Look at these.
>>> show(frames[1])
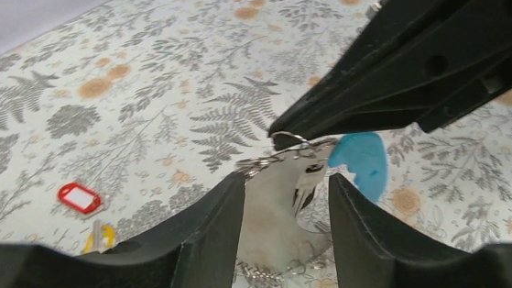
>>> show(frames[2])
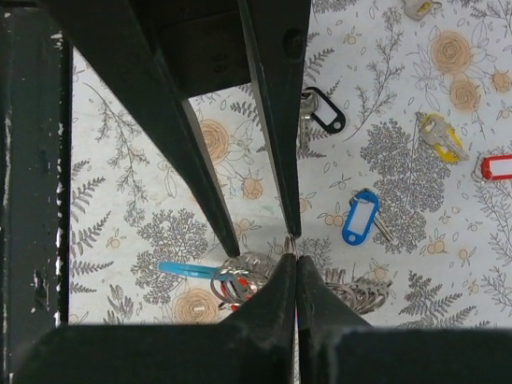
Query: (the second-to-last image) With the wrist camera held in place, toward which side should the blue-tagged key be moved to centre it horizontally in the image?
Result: left
